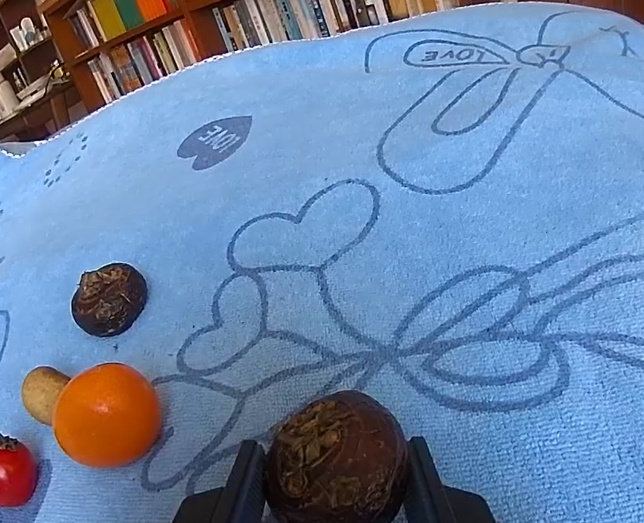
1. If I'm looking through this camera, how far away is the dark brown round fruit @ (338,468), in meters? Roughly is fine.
The camera sees the dark brown round fruit @ (338,468) at a depth of 0.10 meters.
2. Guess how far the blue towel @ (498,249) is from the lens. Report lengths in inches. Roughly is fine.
The distance between the lens and the blue towel @ (498,249) is 7 inches.
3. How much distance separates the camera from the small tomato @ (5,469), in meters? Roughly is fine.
In camera coordinates, the small tomato @ (5,469) has a depth of 0.15 meters.
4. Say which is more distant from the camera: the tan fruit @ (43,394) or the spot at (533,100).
Ranking the tan fruit @ (43,394) and the spot at (533,100) by depth, the farther comes out as the spot at (533,100).
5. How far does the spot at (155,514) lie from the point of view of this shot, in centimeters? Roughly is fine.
From where the picture was taken, the spot at (155,514) is about 14 centimeters away.
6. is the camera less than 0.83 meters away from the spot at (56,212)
yes
